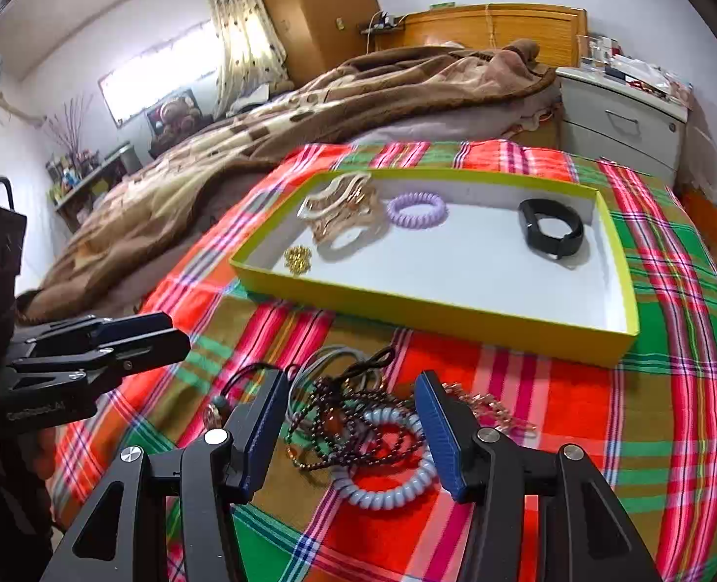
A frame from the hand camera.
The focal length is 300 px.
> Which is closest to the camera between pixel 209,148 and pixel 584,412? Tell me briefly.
Pixel 584,412 is nearer.
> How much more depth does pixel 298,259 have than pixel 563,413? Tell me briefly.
It's 5.1 inches farther away.
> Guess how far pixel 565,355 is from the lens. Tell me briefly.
5.3 inches.
